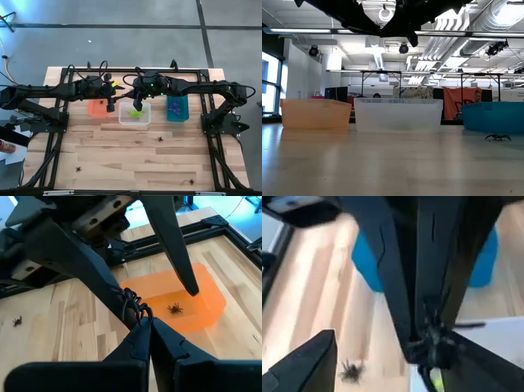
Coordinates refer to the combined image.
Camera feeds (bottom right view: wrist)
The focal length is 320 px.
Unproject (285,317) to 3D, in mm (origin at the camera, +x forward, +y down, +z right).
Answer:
(474, 36, -163)

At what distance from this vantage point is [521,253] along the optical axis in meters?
0.465

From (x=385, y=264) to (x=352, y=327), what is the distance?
0.333 m

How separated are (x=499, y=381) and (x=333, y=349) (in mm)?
44

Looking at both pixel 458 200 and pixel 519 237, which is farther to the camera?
pixel 519 237

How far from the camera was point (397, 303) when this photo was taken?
0.366ft

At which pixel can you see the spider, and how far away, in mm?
(432, 348), 101 mm

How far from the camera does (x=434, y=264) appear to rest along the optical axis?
0.348ft

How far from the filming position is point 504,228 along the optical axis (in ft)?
1.658

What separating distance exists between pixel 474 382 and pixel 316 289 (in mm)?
447

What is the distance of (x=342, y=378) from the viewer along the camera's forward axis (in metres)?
0.388

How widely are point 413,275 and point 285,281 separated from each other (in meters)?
0.456

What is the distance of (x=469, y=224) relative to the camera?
0.364 ft

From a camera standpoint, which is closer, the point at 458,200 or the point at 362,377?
the point at 458,200

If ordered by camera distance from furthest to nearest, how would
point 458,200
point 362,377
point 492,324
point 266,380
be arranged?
1. point 362,377
2. point 492,324
3. point 458,200
4. point 266,380

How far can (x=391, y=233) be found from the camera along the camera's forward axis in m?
0.114

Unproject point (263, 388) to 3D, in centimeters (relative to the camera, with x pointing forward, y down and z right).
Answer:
(6.3, 1.9, -2.6)

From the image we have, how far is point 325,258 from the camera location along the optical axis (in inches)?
21.72
